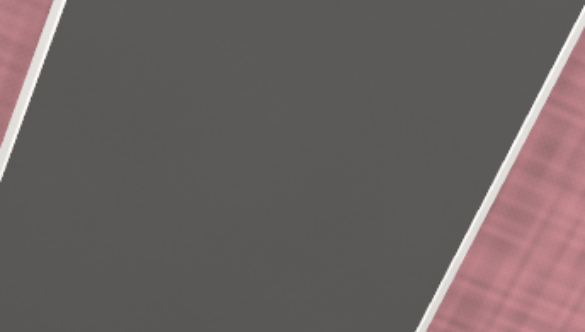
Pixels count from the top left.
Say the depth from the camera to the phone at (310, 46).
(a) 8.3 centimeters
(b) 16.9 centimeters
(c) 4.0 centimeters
(b) 16.9 centimeters
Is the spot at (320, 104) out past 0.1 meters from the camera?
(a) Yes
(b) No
(a) Yes
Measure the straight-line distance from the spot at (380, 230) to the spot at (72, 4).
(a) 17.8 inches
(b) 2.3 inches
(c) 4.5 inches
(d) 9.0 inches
(b) 2.3 inches
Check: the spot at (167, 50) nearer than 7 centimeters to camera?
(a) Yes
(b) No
(b) No
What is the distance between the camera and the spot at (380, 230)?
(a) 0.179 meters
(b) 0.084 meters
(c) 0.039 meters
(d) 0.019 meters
(a) 0.179 meters
